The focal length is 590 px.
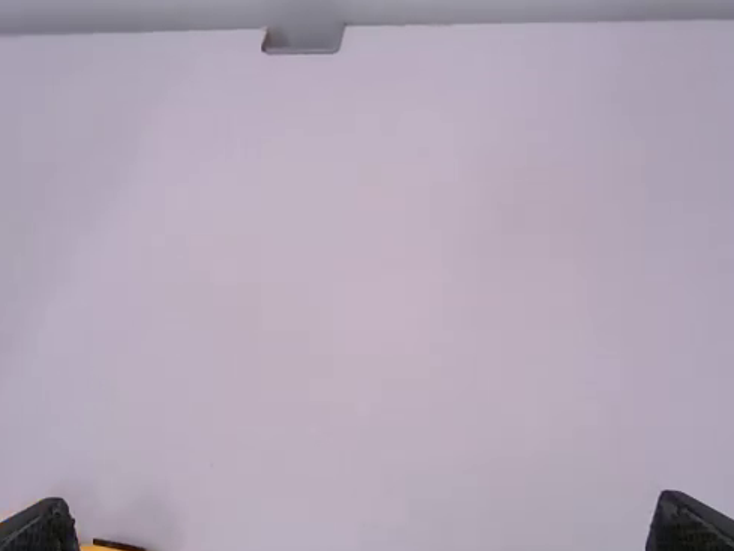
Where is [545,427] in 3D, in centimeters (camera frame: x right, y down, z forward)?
(9.1, 7.8, 29.8)

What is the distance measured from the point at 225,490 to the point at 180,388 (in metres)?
0.067

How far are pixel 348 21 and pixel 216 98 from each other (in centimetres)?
13.2

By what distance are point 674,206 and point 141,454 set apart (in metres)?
0.341

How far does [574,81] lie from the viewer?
41.7 centimetres

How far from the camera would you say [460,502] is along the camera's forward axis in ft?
0.933

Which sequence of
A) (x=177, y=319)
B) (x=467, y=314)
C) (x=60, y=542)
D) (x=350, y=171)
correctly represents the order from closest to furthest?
(x=60, y=542)
(x=467, y=314)
(x=177, y=319)
(x=350, y=171)

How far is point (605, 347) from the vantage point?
1.035ft

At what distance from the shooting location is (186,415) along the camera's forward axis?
1.072ft

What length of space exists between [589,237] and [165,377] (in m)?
0.263

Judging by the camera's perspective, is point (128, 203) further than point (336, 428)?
Yes

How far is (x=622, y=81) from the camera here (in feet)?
1.351

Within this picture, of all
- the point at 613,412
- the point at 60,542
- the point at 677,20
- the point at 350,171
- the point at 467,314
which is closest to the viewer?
the point at 60,542

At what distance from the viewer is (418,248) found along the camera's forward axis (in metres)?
0.364

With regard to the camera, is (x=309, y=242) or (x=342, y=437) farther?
(x=309, y=242)

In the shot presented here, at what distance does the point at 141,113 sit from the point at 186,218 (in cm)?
11.8

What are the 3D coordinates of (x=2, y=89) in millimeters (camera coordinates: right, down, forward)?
(-309, -157, 501)

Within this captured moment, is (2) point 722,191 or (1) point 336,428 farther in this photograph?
(2) point 722,191

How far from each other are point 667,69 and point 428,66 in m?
0.164

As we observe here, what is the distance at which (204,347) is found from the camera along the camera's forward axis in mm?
347

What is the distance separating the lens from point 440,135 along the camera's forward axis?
40.8 cm

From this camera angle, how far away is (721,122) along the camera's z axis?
382 mm

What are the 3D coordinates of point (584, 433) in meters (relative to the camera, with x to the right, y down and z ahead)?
(0.110, 0.080, 0.294)
